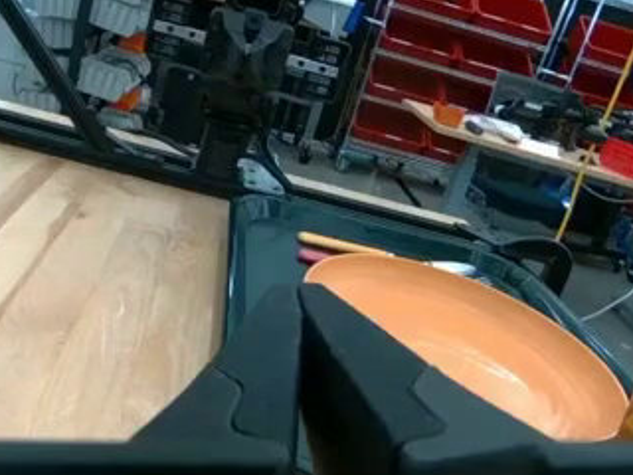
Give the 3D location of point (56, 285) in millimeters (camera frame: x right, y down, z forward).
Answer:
(-196, 37, 464)

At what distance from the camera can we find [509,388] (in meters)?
0.54

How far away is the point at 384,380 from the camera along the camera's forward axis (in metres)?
0.07

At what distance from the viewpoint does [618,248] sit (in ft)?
15.21

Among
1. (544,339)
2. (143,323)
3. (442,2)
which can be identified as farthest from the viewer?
(442,2)

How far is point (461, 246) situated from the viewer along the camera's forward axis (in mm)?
800

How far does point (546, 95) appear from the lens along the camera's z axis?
3145mm

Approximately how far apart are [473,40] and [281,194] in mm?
4432

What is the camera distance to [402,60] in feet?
15.55

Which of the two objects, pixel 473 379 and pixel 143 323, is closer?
pixel 143 323

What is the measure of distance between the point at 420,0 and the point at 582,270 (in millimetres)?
2153

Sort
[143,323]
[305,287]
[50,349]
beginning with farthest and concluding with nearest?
1. [143,323]
2. [50,349]
3. [305,287]

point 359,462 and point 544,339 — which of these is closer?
point 359,462

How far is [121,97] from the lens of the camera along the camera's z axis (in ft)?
9.47

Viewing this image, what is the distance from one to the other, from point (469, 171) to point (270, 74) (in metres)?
2.73

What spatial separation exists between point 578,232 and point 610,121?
1.70 metres

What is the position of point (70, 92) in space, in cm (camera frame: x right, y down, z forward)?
(-28.1, -16.6, 69.4)

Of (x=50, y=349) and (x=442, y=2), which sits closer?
(x=50, y=349)

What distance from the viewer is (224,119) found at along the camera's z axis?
0.74 m

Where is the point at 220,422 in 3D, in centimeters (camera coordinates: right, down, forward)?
(-0.9, 1.8, 6.2)

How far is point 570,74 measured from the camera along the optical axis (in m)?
4.98

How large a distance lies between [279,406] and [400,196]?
4.66 m

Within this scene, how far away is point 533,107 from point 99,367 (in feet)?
9.41
